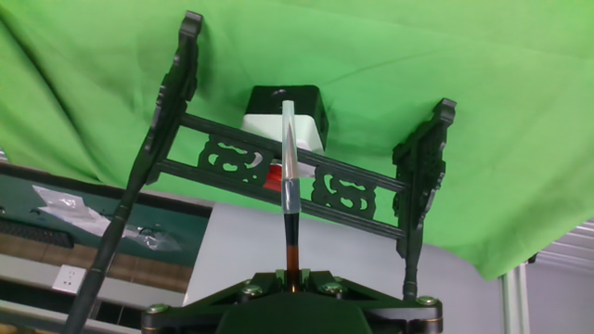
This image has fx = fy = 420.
Which is at less depth: pixel 311,51 or pixel 559,255? Answer: pixel 311,51
Please tell me the depth of pixel 433,60 as seen from the camera. Report lengths in cm. Answer: 35.4 centimetres
I'd like the distance from the camera to pixel 224,142. Report lengths in cm. Answer: 36.5 centimetres
I'd like the distance from the camera to pixel 84,62. Report lengths in cm. Answer: 44.4 centimetres
